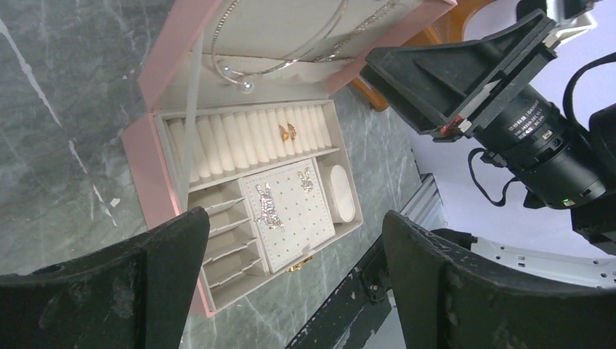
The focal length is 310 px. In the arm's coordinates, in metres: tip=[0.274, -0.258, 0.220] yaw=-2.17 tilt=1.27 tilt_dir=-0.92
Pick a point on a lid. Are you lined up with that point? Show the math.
Lid: pixel (270, 27)
Spot straight below the gripper: (140, 231)
Offset right in the image ≈ 0.018 m
Offset up in the image ≈ 0.143 m
Image right, in the arm's axes = (cos(yaw), sin(yaw)) = (cos(-2.17), sin(-2.17)) = (-0.564, -0.826)
Image up, in the arm's axes = (-sin(yaw), cos(yaw)) = (0.826, -0.564)
Move = offset right × image right + offset up × image up = 0.018 × (-0.564, -0.826) + 0.143 × (0.826, -0.564) = (0.108, -0.096) m
Goal = tip + move = (0.274, -0.258) + (0.108, -0.096) = (0.382, -0.354) m
Distance to move = √(0.108² + (-0.096)²) = 0.144 m
Lined up (within 0.02 m)? 0.144 ≥ 0.02, so no
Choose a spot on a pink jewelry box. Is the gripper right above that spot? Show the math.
Pink jewelry box: pixel (168, 72)
Spot straight below the gripper: (140, 231)
Offset right in the image ≈ -0.036 m (as if seen from straight overhead; perspective puts the point's pixel right of the landing spot)
Offset up in the image ≈ 0.099 m
Image right, in the arm's axes = (cos(yaw), sin(yaw)) = (cos(-2.17), sin(-2.17)) = (-0.564, -0.826)
Image up, in the arm's axes = (-sin(yaw), cos(yaw)) = (0.826, -0.564)
Move = offset right × image right + offset up × image up = -0.036 × (-0.564, -0.826) + 0.099 × (0.826, -0.564) = (0.102, -0.026) m
Goal = tip + move = (0.274, -0.258) + (0.102, -0.026) = (0.376, -0.284) m
Distance to move = √(0.102² + (-0.026)²) = 0.105 m
Lined up (within 0.02 m)? 0.105 ≥ 0.02, so no
